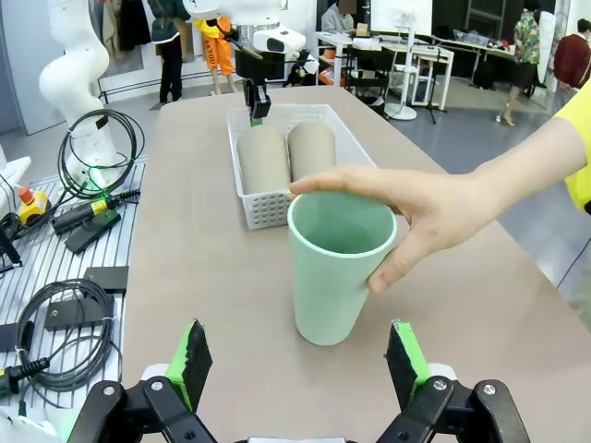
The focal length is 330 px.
Q: What's the depth of the surface at [464, 340] in this frame? Answer in a sentence.
A: It's roughly 34.9 centimeters from the lens.
Q: What's the camera depth reading for the surface at [324, 154]? Tell me briefly.
A: Looks like 53.0 centimeters.
Q: What is the distance between the camera and the surface at [452, 42]? Answer in a sentence.
A: I'd say 369.9 centimeters.
Q: Estimate the real-world distance between the surface at [452, 42] and the surface at [464, 340]. Tell me briefly.
A: Somewhere around 471.6 centimeters.
Q: Which has the larger distance to the camera, the surface at [508, 113] or the surface at [475, 21]? Answer in a sentence.
A: The surface at [475, 21], it's more distant.
Q: What's the depth of the surface at [60, 286] in this frame? Tell me briefly.
A: 54.0 centimeters or so.
Q: Find the distance between the surface at [26, 285] and the camera. Answer in a sentence.
A: I'd say 56.6 centimeters.
